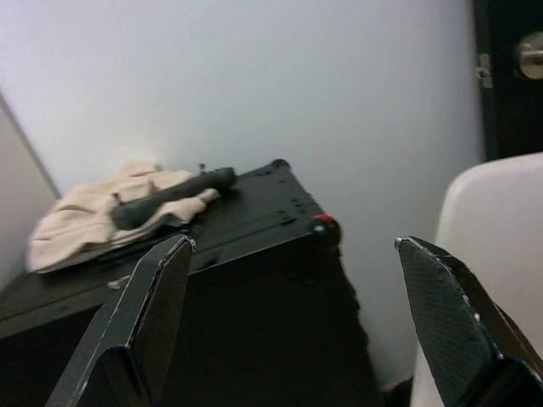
The point at (75, 308): less than 82 cm from camera?
A: Yes B: No
Answer: A: Yes
Is distance camera to the point at (143, 47) smaller than 90 cm?
A: No B: Yes
Answer: B: Yes
what depth is the point at (72, 210) at
A: 51.0 cm B: 29.2 cm C: 155.0 cm D: 88.9 cm
Answer: A: 51.0 cm
Tell me the distance from the viewpoint to the point at (55, 326).
A: 62.4 cm B: 36.3 cm
Answer: B: 36.3 cm
the point at (478, 147) further than 80 cm from cam
A: Yes B: No
Answer: B: No
What is the distance between the camera and the point at (215, 181)?
A: 27.6 cm B: 97.0 cm C: 181.9 cm D: 51.7 cm
Answer: D: 51.7 cm
What distance is there between the point at (75, 308) and the point at (215, 181)?
A: 52.2 cm B: 5.2 cm C: 24.2 cm D: 11.2 cm
Answer: C: 24.2 cm
20 cm — is the point at (525, 218) closer than that to the camera?
A: Yes B: No
Answer: B: No
